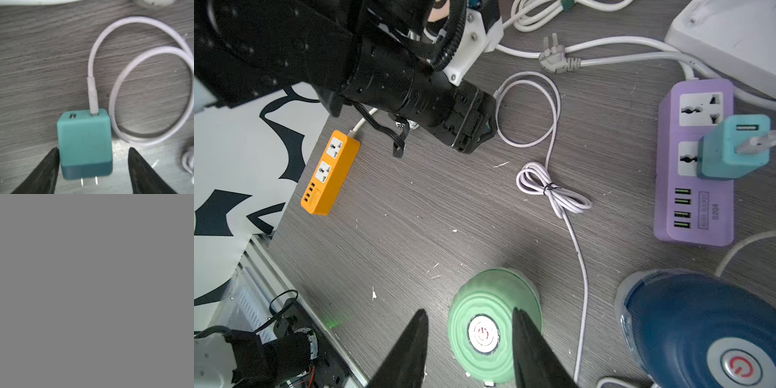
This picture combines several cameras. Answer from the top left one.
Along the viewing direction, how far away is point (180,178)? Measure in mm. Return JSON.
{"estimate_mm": 124}

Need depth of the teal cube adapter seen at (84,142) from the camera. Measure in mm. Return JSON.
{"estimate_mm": 74}

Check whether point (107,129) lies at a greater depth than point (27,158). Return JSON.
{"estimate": false}

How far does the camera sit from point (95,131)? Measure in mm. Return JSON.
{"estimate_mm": 74}

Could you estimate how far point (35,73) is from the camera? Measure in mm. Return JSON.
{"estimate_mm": 89}

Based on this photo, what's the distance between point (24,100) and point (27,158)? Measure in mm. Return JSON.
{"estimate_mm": 53}

